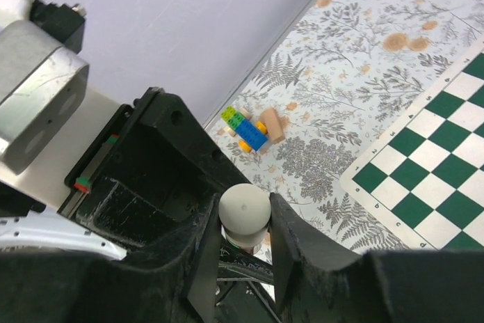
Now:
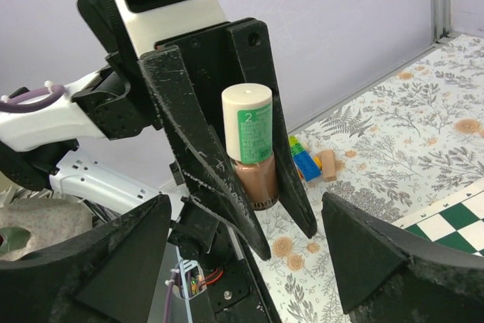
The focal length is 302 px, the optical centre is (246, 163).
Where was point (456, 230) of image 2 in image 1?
[407, 157]
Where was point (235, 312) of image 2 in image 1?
[228, 303]
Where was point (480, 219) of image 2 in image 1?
[426, 139]
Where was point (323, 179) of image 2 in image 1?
[271, 142]
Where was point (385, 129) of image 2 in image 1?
[318, 69]
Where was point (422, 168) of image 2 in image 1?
[362, 101]
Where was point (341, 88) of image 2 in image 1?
[264, 34]
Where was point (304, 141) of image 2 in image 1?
[243, 107]
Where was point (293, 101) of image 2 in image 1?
[220, 66]
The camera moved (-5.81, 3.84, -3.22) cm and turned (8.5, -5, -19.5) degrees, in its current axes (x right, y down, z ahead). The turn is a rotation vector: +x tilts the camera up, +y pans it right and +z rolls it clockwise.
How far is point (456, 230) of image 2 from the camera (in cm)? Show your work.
Same point in image 1: (407, 157)
Lens distortion: small
With the camera's turn undone = (407, 157) rotated by (-8.5, 5, 19.5) degrees = (430, 265)
Parallax in y = 265 - 230 = 35 px
Pixels from centre = 265 - 163 = 102 px
Depth = (focal length × move down - pixels from centre × move ahead) / parallax = (302 × 3.84 - 102 × (-3.22)) / 35 = (1159.68 - (-328.44)) / 35 = 1488.12 / 35 = 42.5 cm
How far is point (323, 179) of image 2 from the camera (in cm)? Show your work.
Same point in image 1: (271, 142)
Lens distortion: small
With the camera's turn undone = (271, 142) rotated by (-8.5, 5, 19.5) degrees = (296, 200)
Parallax in x = 296 - 323 = -27 px
Pixels from centre = 296 - 246 = 50 px
Depth = (focal length × move right - pixels from centre × move ahead) / parallax = (302 × (-5.81) - 50 × (-3.22)) / (-27) = (-1754.62 - (-161)) / (-27) = -1593.62 / (-27) = 59.0 cm
